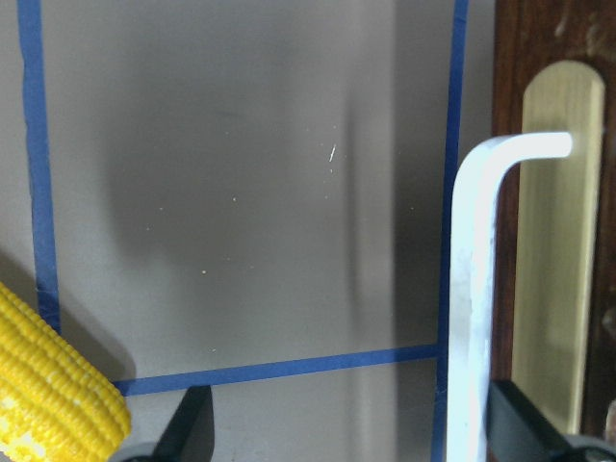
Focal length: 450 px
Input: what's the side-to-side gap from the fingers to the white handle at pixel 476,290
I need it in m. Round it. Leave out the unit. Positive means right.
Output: +0.04
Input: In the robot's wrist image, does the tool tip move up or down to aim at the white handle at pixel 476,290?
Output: up
